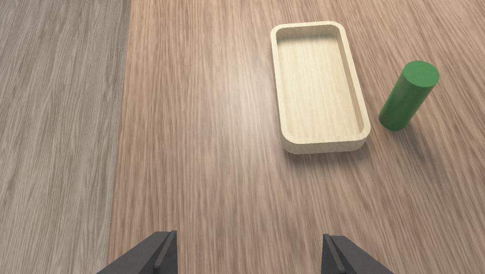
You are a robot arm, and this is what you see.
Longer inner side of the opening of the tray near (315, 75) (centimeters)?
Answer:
Approximately 17 cm.
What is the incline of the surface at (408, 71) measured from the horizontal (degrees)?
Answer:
Approximately 0 degrees.
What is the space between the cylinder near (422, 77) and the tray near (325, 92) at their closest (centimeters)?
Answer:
Approximately 2 cm.
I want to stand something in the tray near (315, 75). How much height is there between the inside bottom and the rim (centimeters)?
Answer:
Approximately 2 cm.
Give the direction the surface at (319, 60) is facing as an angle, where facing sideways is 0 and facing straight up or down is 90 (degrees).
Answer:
Approximately 90 degrees.
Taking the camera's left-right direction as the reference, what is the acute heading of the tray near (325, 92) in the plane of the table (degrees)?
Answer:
Approximately 88 degrees.
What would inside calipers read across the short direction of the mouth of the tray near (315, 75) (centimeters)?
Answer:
Approximately 9 cm.
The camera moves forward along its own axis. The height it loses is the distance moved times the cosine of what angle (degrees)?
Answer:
Approximately 30 degrees.
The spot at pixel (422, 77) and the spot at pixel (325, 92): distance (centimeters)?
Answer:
Approximately 12 cm.
